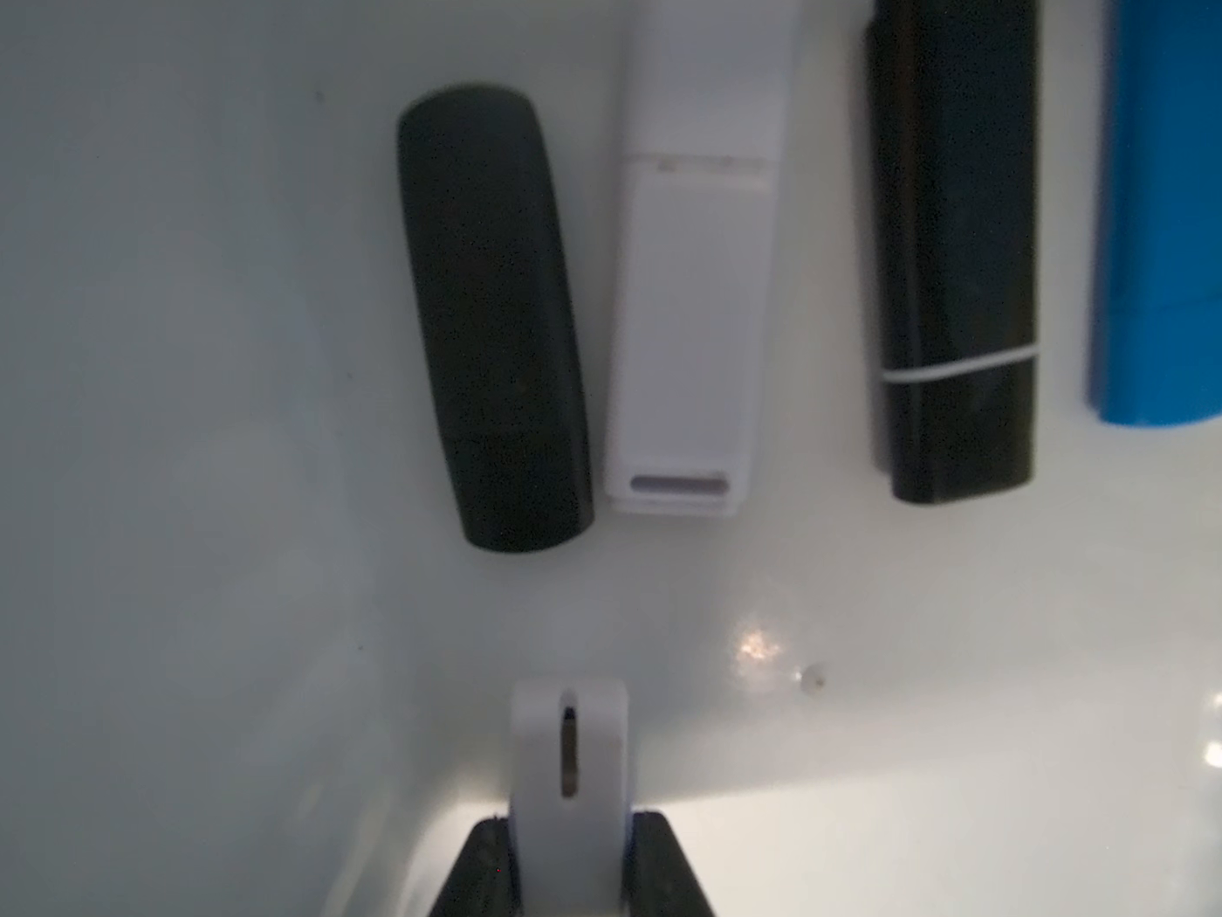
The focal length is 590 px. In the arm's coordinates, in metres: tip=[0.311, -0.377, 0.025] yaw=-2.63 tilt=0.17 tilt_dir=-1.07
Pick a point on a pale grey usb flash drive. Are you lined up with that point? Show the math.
Pale grey usb flash drive: at (566, 766)
Going straight down, the gripper lands at: (577, 801)
Offset right in the image ≈ -0.001 m
Offset up in the image ≈ 0.014 m
Image right, in the arm's axes = (cos(yaw), sin(yaw)) = (cos(-2.63), sin(-2.63)) = (-0.872, -0.490)
Image up, in the arm's axes = (-sin(yaw), cos(yaw)) = (0.490, -0.872)
Move = offset right × image right + offset up × image up = -0.001 × (-0.872, -0.490) + 0.014 × (0.490, -0.872) = (0.008, -0.012) m
Goal = tip + move = (0.311, -0.377) + (0.008, -0.012) = (0.319, -0.389) m
Length of the move = √(0.008² + (-0.012)²) = 0.014 m
Lined up (within 0.02 m)? 0.014 < 0.02, so yes
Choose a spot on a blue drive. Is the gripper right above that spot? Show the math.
Blue drive: at (1187, 175)
Going straight down, the gripper lands at: (577, 801)
Offset right in the image ≈ 0.074 m
Offset up in the image ≈ 0.086 m
Image right, in the arm's axes = (cos(yaw), sin(yaw)) = (cos(-2.63), sin(-2.63)) = (-0.872, -0.490)
Image up, in the arm's axes = (-sin(yaw), cos(yaw)) = (0.490, -0.872)
Move = offset right × image right + offset up × image up = 0.074 × (-0.872, -0.490) + 0.086 × (0.490, -0.872) = (-0.022, -0.111) m
Goal = tip + move = (0.311, -0.377) + (-0.022, -0.111) = (0.289, -0.488) m
Length of the move = √((-0.022)² + (-0.111)²) = 0.113 m
Lined up (within 0.02 m)? 0.113 ≥ 0.02, so no
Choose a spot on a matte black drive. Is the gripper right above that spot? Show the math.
Matte black drive: at (492, 321)
Going straight down, the gripper lands at: (577, 801)
Offset right in the image ≈ -0.010 m
Offset up in the image ≈ 0.071 m
Image right, in the arm's axes = (cos(yaw), sin(yaw)) = (cos(-2.63), sin(-2.63)) = (-0.872, -0.490)
Image up, in the arm's axes = (-sin(yaw), cos(yaw)) = (0.490, -0.872)
Move = offset right × image right + offset up × image up = -0.010 × (-0.872, -0.490) + 0.071 × (0.490, -0.872) = (0.044, -0.057) m
Goal = tip + move = (0.311, -0.377) + (0.044, -0.057) = (0.355, -0.434) m
Length of the move = √(0.044² + (-0.057)²) = 0.072 m
Lined up (within 0.02 m)? 0.072 ≥ 0.02, so no
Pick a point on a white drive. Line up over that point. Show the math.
White drive: at (689, 251)
Going straight down, the gripper lands at: (577, 801)
Offset right in the image ≈ 0.014 m
Offset up in the image ≈ 0.078 m
Image right, in the arm's axes = (cos(yaw), sin(yaw)) = (cos(-2.63), sin(-2.63)) = (-0.872, -0.490)
Image up, in the arm's axes = (-sin(yaw), cos(yaw)) = (0.490, -0.872)
Move = offset right × image right + offset up × image up = 0.014 × (-0.872, -0.490) + 0.078 × (0.490, -0.872) = (0.026, -0.075) m
Goal = tip + move = (0.311, -0.377) + (0.026, -0.075) = (0.337, -0.452) m
Length of the move = √(0.026² + (-0.075)²) = 0.079 m
Lined up before moving (within 0.02 m)? 0.079 ≥ 0.02, so no
